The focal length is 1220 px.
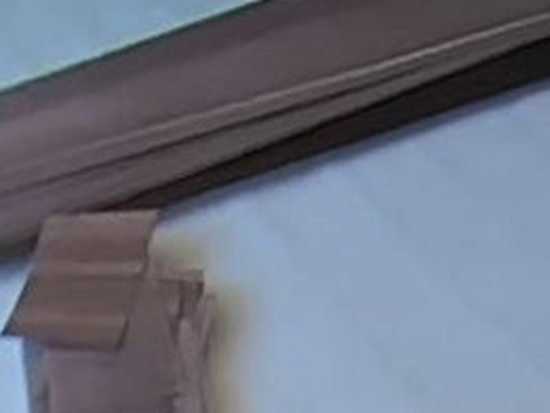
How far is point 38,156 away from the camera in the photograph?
35.53 inches

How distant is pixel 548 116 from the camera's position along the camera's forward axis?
92.9 cm

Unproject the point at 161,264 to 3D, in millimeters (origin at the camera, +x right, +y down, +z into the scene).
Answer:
(-72, 36, 783)

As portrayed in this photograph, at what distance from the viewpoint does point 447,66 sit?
3.212ft

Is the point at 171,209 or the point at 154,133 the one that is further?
the point at 154,133

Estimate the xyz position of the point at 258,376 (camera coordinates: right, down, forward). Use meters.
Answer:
(-0.009, 0.097, 0.711)

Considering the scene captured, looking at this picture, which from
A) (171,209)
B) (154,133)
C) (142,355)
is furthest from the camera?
(154,133)

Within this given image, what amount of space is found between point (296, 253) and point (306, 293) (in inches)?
1.49

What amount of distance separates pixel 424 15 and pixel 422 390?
1.691 ft

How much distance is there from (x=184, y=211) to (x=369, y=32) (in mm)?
336

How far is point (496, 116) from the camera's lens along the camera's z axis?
92.8 centimetres

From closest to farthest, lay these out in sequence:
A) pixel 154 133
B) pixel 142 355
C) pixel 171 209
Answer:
1. pixel 142 355
2. pixel 171 209
3. pixel 154 133

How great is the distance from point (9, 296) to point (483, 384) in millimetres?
291

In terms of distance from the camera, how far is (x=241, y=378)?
0.71m

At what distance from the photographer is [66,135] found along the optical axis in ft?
3.04

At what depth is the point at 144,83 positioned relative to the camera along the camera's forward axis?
972mm

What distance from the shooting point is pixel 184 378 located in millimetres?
700

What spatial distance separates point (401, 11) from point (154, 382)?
0.54m

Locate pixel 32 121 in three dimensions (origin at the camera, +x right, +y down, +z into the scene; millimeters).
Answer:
(-185, -65, 938)

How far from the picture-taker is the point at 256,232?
81.1 centimetres

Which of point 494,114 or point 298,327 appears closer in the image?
point 298,327

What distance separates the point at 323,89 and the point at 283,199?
13.9cm
